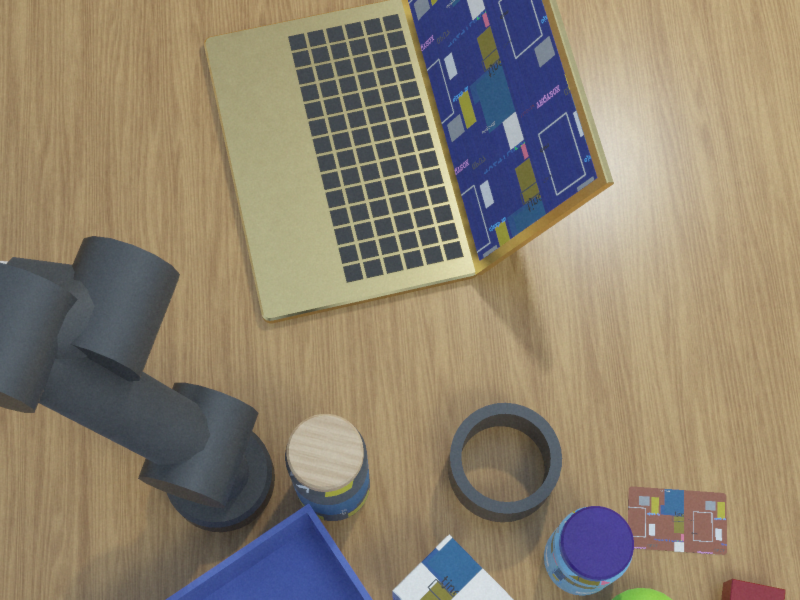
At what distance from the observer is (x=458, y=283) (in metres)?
1.185

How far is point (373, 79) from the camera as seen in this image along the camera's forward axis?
1238mm

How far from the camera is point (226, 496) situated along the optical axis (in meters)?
0.972

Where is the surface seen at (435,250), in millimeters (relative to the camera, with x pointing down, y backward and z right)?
(-46, -1181, 33)

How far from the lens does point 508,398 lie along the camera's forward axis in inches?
45.27

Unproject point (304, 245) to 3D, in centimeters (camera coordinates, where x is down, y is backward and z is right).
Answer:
(-5.1, -118.3, -8.9)

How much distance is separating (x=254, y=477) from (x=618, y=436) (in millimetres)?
324

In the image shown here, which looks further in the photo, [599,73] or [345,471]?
[599,73]

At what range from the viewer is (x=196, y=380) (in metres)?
1.154

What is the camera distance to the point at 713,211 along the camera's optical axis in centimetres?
120.9

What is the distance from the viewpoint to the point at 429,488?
112.4 cm

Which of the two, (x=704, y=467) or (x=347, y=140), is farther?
(x=347, y=140)

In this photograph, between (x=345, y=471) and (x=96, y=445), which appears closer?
(x=345, y=471)

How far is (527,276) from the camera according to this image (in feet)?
3.895

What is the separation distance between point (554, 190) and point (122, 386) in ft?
1.356

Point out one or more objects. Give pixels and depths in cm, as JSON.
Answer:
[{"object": "jar", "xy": [589, 550], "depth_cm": 100.3}, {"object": "laptop", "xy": [400, 145], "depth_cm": 121.5}]

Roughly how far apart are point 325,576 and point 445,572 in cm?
12.3

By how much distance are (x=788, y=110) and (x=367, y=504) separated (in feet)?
1.836
